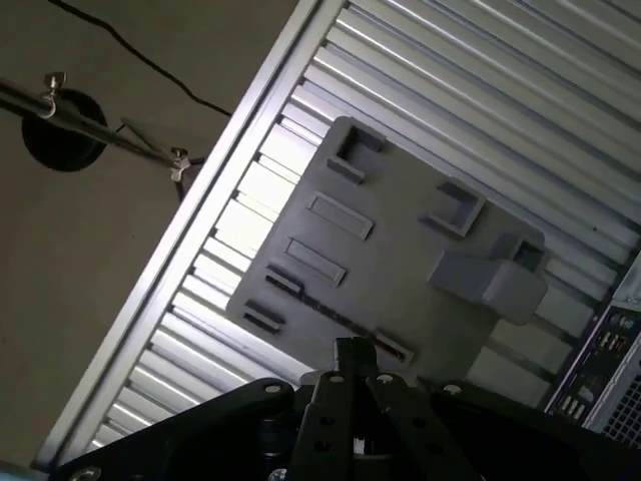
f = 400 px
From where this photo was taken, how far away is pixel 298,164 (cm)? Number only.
35.4
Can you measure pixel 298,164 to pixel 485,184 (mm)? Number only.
169
